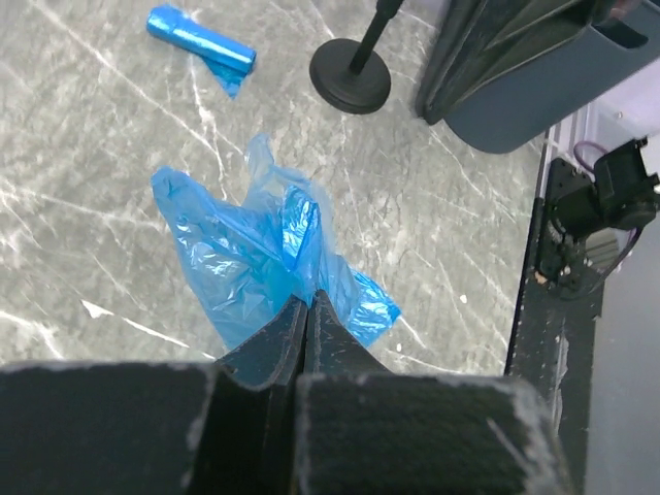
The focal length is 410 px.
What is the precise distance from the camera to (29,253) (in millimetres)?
349

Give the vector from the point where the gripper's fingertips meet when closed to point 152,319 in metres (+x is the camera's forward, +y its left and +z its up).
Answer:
(0.215, 0.154, -0.045)

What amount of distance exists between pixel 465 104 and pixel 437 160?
0.257 feet

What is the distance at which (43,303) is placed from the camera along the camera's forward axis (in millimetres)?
341

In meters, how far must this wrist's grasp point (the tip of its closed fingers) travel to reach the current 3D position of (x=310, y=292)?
0.013

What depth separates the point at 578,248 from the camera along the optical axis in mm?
548

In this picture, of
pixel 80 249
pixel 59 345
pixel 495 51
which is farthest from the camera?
pixel 80 249

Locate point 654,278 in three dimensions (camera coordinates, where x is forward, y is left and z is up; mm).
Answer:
(596, -486, -43)

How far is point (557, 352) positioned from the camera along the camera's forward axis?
494 millimetres

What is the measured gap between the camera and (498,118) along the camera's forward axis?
0.503 meters

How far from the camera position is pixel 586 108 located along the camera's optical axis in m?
0.673

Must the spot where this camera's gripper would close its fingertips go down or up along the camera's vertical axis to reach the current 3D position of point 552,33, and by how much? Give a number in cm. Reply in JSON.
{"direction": "up", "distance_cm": 11.2}

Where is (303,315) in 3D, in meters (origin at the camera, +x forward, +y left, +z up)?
(0.116, 0.007, -0.019)

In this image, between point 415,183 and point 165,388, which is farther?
point 415,183

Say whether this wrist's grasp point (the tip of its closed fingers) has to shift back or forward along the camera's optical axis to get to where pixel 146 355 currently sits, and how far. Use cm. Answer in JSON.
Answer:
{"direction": "forward", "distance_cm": 20.4}

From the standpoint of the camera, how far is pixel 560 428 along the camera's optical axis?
0.460m

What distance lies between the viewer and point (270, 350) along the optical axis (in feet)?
0.292

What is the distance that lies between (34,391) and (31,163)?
43.4 centimetres

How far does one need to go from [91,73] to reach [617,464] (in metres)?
0.736

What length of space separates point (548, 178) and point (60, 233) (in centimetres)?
61.5

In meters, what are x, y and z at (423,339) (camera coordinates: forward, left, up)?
(0.444, -0.104, -0.099)

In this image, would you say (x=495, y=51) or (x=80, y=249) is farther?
(x=80, y=249)

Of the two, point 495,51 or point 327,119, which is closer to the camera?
point 495,51

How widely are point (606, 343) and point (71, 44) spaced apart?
2.395 feet

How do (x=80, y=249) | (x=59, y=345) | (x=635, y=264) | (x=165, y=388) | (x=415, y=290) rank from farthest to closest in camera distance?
(x=635, y=264) → (x=415, y=290) → (x=80, y=249) → (x=59, y=345) → (x=165, y=388)

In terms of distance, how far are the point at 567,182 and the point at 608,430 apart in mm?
335

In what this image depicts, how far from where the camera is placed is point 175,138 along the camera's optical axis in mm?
426
